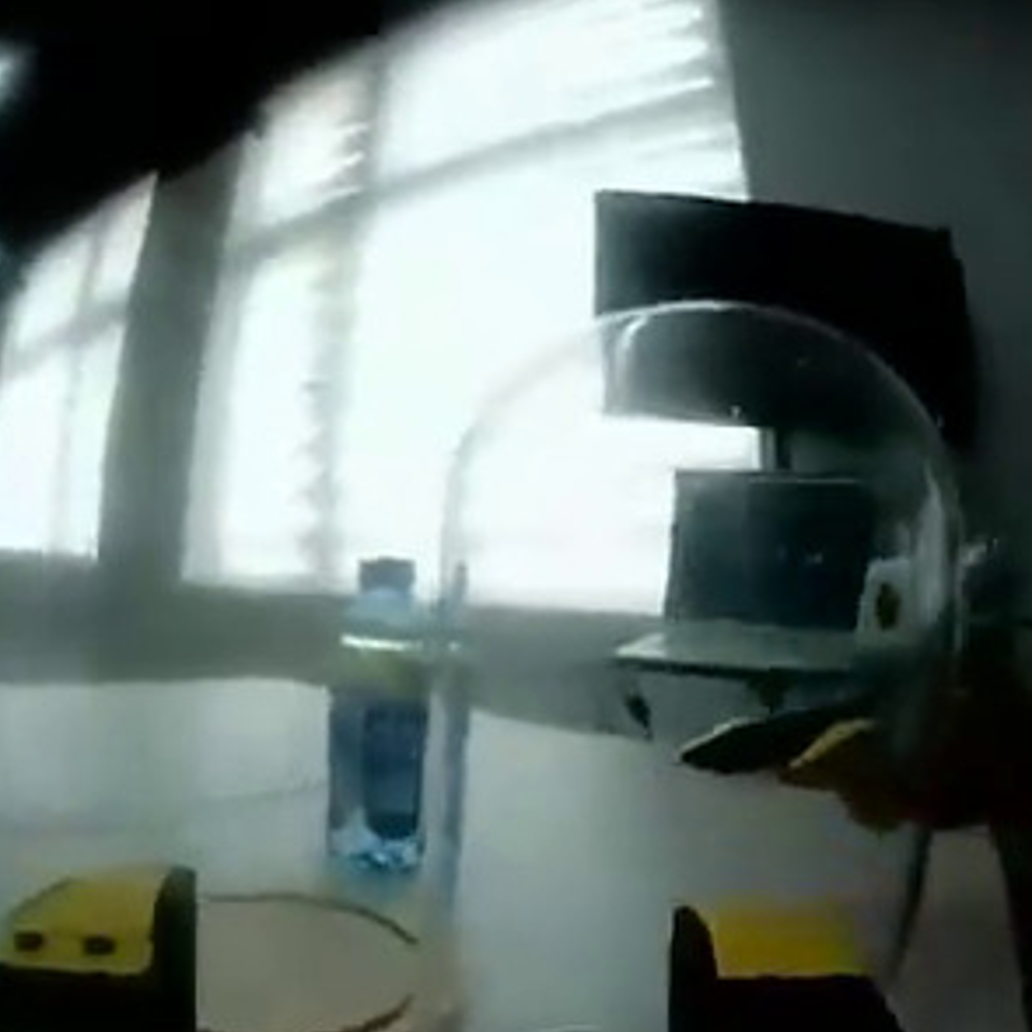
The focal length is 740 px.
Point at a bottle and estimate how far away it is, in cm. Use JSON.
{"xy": [376, 718], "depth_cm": 47.8}
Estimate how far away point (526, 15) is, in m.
1.68
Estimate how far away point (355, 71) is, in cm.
206.4
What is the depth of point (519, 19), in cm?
168.9
